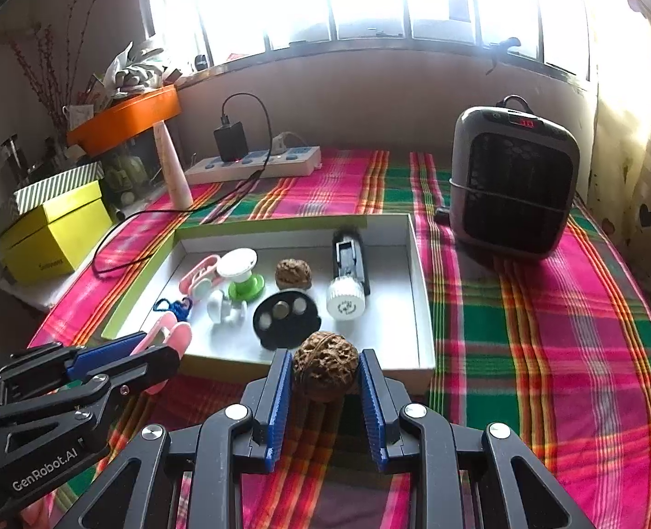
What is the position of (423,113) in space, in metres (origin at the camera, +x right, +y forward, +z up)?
(0.184, 0.462, 0.290)

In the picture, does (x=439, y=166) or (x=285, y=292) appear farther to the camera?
(x=439, y=166)

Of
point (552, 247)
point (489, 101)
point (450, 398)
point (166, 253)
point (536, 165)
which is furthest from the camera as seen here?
point (489, 101)

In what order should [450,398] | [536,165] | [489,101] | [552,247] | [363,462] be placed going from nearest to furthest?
[363,462] → [450,398] → [536,165] → [552,247] → [489,101]

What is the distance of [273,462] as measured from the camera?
64mm

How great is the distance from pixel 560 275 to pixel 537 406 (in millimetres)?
148

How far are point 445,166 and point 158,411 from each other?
0.48 meters

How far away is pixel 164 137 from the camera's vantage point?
1.076 feet

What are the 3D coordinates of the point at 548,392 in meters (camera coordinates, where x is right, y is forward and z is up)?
(0.151, 0.131, -0.082)

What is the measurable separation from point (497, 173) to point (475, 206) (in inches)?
1.42

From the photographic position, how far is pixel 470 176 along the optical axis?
20.6 centimetres

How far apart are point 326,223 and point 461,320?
0.14 metres

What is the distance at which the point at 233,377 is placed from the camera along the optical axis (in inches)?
6.36

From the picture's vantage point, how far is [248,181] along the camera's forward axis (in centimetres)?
40.3

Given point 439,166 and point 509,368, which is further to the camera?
point 439,166

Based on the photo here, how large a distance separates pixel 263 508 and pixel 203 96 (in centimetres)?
70.3

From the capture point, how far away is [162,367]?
120mm

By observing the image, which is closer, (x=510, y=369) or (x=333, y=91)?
(x=510, y=369)

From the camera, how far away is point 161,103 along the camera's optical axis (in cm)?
44.9

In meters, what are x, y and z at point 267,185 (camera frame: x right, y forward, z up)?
(-0.087, 0.414, 0.121)

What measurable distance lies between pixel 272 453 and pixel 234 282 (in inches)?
7.01

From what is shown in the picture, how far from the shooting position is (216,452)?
5.7cm

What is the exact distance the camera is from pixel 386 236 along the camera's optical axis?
252 mm
